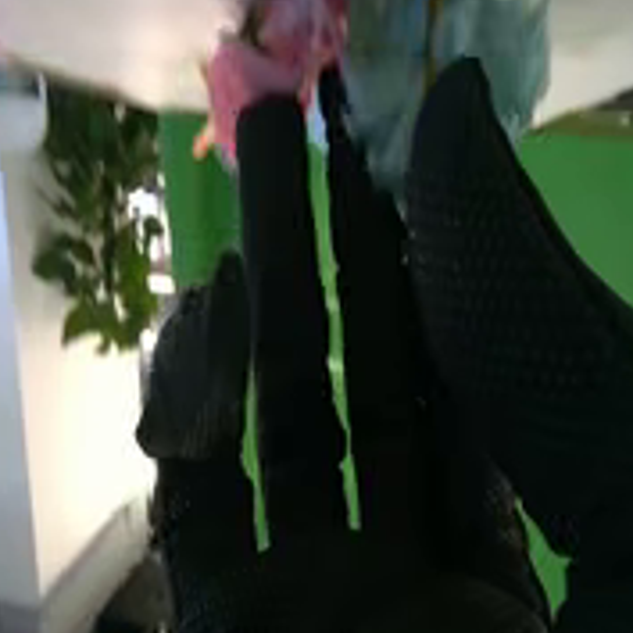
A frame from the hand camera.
### Tell me the distance from the viewpoint to the surface at (137,244).
(a) 6.41 meters
(b) 3.26 meters
(b)

### So how far away from us is the surface at (105,488) in this picture?
(a) 3.70 meters
(b) 7.57 meters
(a)

### I'd like to know how much farther the surface at (116,277) is than the surface at (216,198) from where the camera is.
(a) 1.84 meters
(b) 3.87 meters
(a)

### Is it the case that the surface at (94,588) is closer to the camera than the surface at (26,538)?
(a) Yes
(b) No
(b)

